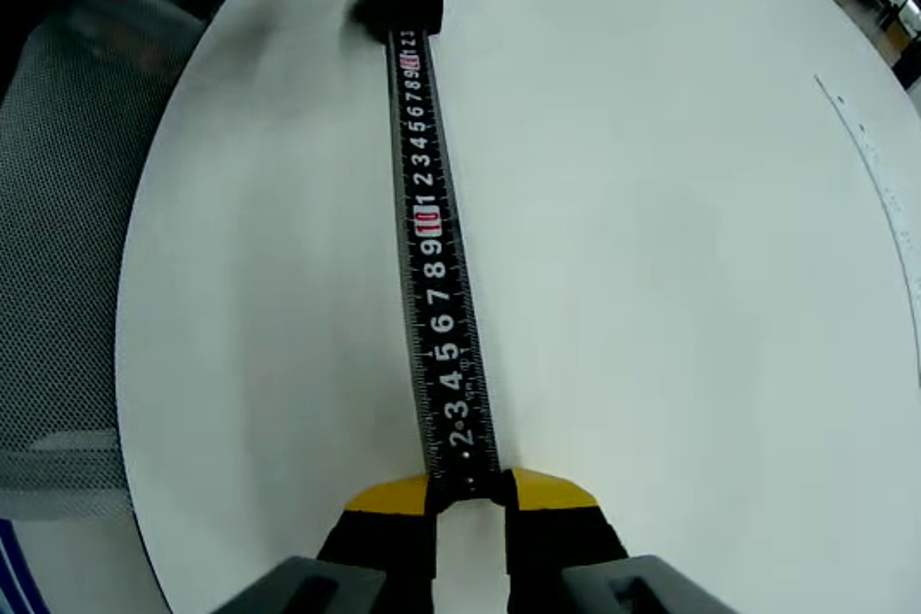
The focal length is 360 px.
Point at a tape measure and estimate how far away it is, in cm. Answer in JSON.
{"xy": [444, 345], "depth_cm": 11.8}
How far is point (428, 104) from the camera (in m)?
0.15
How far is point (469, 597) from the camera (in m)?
0.11
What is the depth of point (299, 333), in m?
0.14
